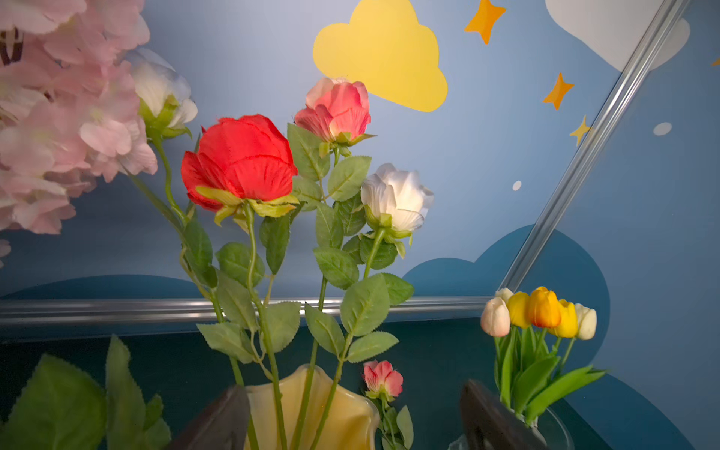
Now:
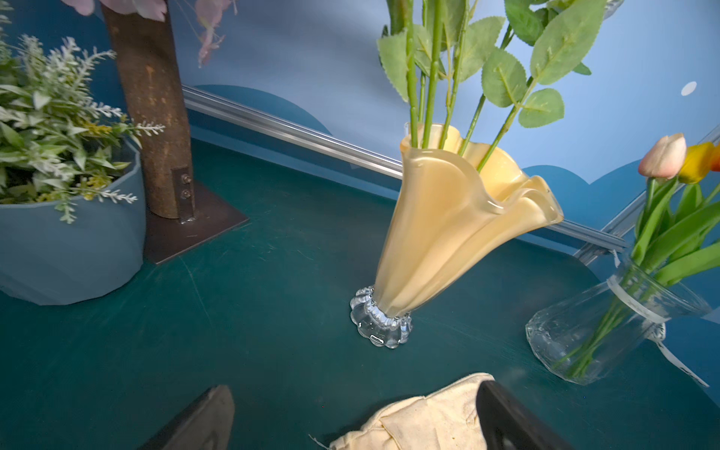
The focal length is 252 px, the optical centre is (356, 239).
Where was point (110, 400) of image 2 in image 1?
out of view
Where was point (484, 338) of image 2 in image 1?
out of view
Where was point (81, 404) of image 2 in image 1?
out of view
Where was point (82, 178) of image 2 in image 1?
out of view
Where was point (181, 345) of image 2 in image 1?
out of view
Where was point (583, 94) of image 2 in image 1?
[444, 203]
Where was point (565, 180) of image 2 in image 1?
[455, 263]
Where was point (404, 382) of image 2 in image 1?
out of view
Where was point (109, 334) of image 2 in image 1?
out of view
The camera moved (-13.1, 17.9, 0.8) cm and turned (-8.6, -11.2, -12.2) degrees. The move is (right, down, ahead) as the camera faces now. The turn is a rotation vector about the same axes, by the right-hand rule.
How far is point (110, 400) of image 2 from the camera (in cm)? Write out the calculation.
In image 1: out of view, so can't triangulate
Estimated depth ≈ 19.8 cm
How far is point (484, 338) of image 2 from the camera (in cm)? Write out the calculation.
In image 1: out of view, so can't triangulate
Estimated depth ≈ 37.7 cm
